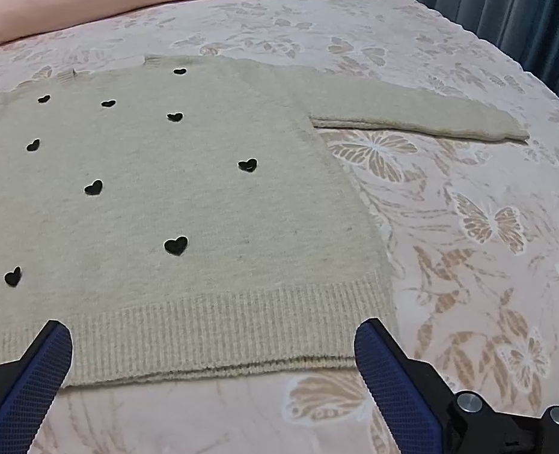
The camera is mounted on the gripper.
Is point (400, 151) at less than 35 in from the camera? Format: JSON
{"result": true}

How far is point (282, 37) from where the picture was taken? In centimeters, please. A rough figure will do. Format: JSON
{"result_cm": 71}

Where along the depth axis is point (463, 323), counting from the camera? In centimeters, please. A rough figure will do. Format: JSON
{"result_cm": 30}

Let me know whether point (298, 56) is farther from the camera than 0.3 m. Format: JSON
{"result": true}

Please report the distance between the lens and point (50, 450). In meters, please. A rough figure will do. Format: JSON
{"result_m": 0.19}

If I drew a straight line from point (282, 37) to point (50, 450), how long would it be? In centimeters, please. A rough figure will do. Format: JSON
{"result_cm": 78}

